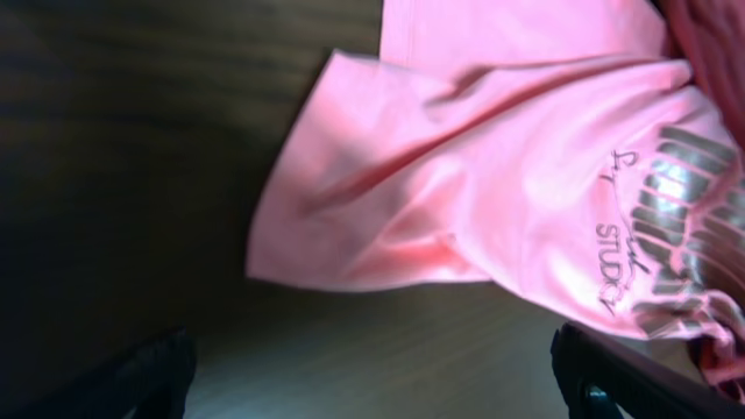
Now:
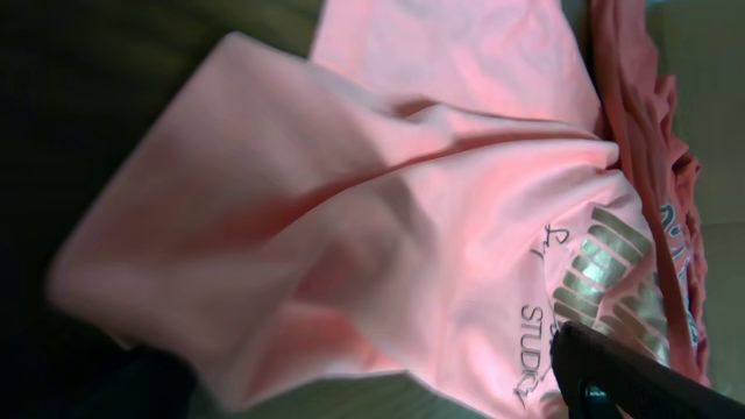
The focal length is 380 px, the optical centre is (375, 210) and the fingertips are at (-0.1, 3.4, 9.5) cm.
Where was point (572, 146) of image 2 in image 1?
[630, 73]
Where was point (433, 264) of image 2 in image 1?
[505, 198]
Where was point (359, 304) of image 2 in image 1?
[448, 230]
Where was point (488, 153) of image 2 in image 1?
[544, 99]
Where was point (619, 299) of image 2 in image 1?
[708, 212]
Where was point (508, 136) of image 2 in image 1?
[561, 80]
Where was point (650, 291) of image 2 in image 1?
[742, 198]
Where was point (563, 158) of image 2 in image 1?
[623, 87]
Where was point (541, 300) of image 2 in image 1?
[616, 219]
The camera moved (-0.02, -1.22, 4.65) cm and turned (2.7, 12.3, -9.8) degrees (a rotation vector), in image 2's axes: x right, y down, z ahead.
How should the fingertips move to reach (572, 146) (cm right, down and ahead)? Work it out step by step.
In image 1: (630, 73)
Lens distortion: small
Without the rotation = (630, 73) rotated by (-2.7, -12.3, 9.8) degrees = (538, 140)
Parallax in x = 538 − 572 = -34 px
Pixels from centre = 538 − 375 = 163 px
Depth = (focal length × move right − pixels from centre × move ahead) ÷ parallax = (380 × (-0.02) − 163 × 4.65) ÷ (-34) = (-7.6 − 757.95) ÷ (-34) = -765.55 ÷ (-34) = 22.5 cm
Right of the camera = (x − centre x) × depth ÷ focal length = (572 − 375) × 22.5 ÷ 380 = 11.7 cm
Down from the camera = (y − centre y) × depth ÷ focal length = (146 − 210) × 22.5 ÷ 380 = -3.8 cm
Offset = (right, down, depth) − fingertips = (11.7, -3.8, 22.5) − (-0.1, 3.4, 9.5) = (11.8, -7.2, 13.0) cm
Would closing now pinch that exact spot? no
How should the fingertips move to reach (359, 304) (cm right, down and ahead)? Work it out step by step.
In image 1: (448, 230)
Lens distortion: small
Without the rotation = (448, 230) rotated by (-2.7, -12.3, 9.8) degrees = (360, 253)
Parallax in y = 253 − 304 = -51 px
Pixels from centre = 253 − 210 = 43 px
Depth = (focal length × move down − pixels from centre × move ahead) ÷ parallax = (380 × (-1.22) − 43 × 4.65) ÷ (-51) = (-463.6 − 199.95) ÷ (-51) = -663.55 ÷ (-51) = 13.0 cm
Right of the camera = (x − centre x) × depth ÷ focal length = (359 − 375) × 13.0 ÷ 380 = -0.5 cm
Down from the camera = (y − centre y) × depth ÷ focal length = (304 − 210) × 13.0 ÷ 380 = 3.2 cm
Offset = (right, down, depth) − fingertips = (-0.5, 3.2, 13.0) − (-0.1, 3.4, 9.5) = (-0.4, -0.2, 3.5) cm
Would closing now pinch that exact spot? no
